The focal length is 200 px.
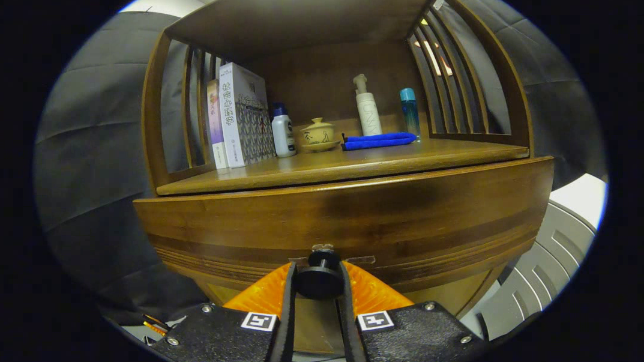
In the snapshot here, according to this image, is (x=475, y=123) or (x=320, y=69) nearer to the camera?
(x=475, y=123)

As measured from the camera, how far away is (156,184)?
0.229 meters

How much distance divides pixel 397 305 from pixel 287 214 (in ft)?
0.383

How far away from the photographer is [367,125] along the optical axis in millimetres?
422

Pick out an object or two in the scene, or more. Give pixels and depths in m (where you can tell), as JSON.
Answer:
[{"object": "blue cloth", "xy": [378, 140], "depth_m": 0.348}, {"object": "countertop", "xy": [347, 164]}, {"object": "tall white pump bottle", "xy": [368, 107], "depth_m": 0.412}, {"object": "dark round drawer knob", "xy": [318, 278], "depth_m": 0.122}, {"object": "small white bottle", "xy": [283, 131], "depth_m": 0.405}, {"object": "blue bottle", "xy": [409, 110], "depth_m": 0.390}]

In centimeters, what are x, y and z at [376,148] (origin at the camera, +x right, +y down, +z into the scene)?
(9.5, -6.5, 32.9)

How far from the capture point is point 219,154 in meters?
0.393

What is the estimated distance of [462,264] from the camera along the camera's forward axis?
0.147 meters

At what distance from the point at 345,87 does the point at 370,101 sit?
0.122 metres

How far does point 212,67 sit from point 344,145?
0.415 metres

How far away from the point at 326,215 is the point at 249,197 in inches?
2.70

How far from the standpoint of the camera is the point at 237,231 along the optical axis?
0.565 ft

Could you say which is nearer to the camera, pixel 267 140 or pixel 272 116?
pixel 267 140

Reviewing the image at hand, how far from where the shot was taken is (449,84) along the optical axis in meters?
0.297

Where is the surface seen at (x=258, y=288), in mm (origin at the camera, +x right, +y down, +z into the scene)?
(-39, 76, 100)

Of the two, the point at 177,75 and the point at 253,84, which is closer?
the point at 253,84

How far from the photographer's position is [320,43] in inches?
17.43

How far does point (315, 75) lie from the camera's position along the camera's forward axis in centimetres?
48.3
